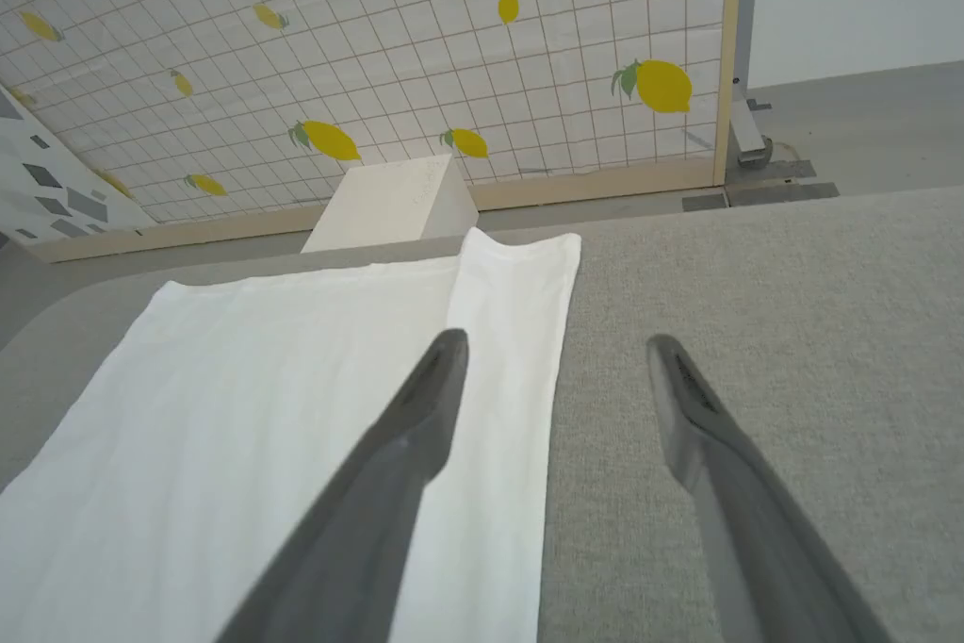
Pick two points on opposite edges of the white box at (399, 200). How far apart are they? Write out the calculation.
Physical size: about 25.5 cm
Edge pixels: (325, 209), (469, 193)
Size in the image = sqrt((469 - 325)^2 + (209 - 193)^2) = 145 px
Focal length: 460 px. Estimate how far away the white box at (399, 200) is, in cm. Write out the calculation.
Depth = focal length * physical size / size in the image = 460 * 25.5 / 145 = 80.9 cm
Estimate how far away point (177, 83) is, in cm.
77.8
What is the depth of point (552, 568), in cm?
18.4
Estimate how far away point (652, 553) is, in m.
0.180
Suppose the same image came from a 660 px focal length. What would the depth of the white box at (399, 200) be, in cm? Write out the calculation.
Depth = focal length * physical size / size in the image = 660 * 25.5 / 145 = 116.1 cm
